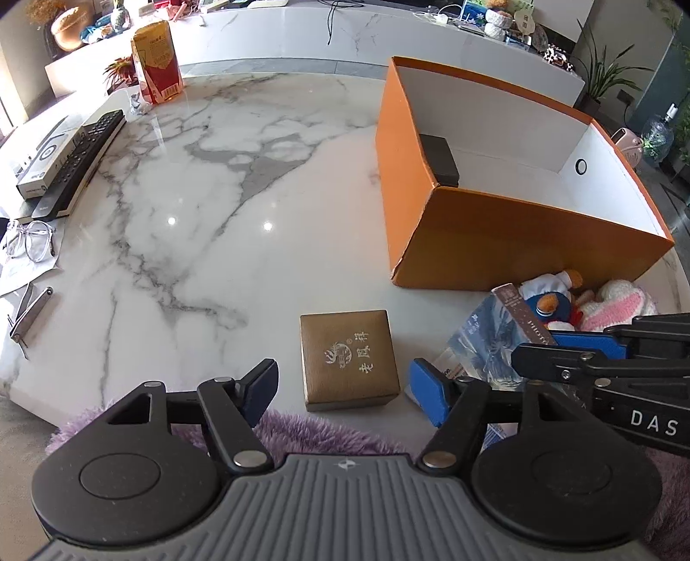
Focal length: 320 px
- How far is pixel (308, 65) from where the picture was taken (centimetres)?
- ~133.1 centimetres
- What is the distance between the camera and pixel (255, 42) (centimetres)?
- ~127.0 centimetres
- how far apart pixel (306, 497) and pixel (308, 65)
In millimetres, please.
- ~1739 millimetres
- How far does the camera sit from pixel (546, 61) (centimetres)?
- ~120.1 centimetres
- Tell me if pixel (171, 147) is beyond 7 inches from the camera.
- yes
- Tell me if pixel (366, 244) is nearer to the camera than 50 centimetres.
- yes
